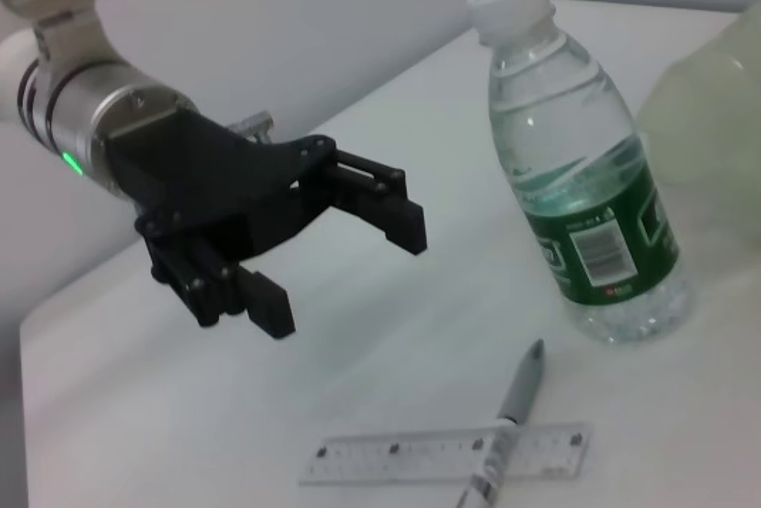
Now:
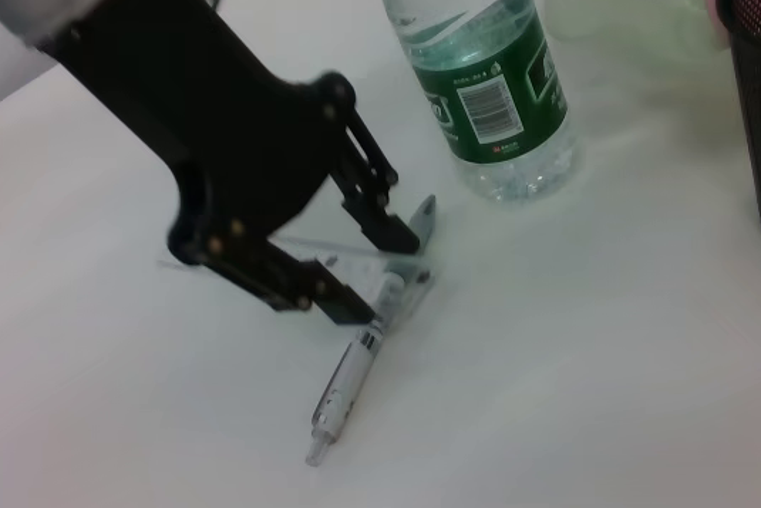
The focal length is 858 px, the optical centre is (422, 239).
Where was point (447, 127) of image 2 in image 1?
[558, 270]
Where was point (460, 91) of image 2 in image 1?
[572, 236]
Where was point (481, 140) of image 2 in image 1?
[594, 282]
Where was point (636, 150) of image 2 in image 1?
[753, 293]
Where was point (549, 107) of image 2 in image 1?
[662, 250]
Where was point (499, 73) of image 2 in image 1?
[613, 218]
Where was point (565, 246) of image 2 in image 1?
[686, 392]
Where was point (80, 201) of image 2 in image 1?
[194, 346]
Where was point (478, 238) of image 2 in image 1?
[592, 382]
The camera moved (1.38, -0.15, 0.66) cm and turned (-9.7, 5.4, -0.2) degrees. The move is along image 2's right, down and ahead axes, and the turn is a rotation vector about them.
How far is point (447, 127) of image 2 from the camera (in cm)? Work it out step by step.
Same point in image 1: (558, 270)
Lens distortion: small
With the camera's turn undone = (558, 270) rotated by (9.7, -5.4, 0.2) degrees = (477, 125)
Parallax in x = 477 − 447 = 30 px
Pixels from centre = 477 − 422 = 55 px
Depth = (focal length × move right − pixels from centre × move ahead) ÷ parallax = (858 × 1.38 − 55 × 0.66) ÷ 30 = (1184.04 − 36.3) ÷ 30 = 1147.74 ÷ 30 = 38.3 cm
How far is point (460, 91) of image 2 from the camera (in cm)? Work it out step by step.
Same point in image 1: (572, 236)
Lens distortion: small
With the camera's turn undone = (572, 236) rotated by (9.7, -5.4, 0.2) degrees = (491, 90)
Parallax in x = 491 − 460 = 31 px
Pixels from centre = 491 − 422 = 69 px
Depth = (focal length × move right − pixels from centre × move ahead) ÷ parallax = (858 × 1.38 − 69 × 0.66) ÷ 31 = (1184.04 − 45.54) ÷ 31 = 1138.5 ÷ 31 = 36.7 cm
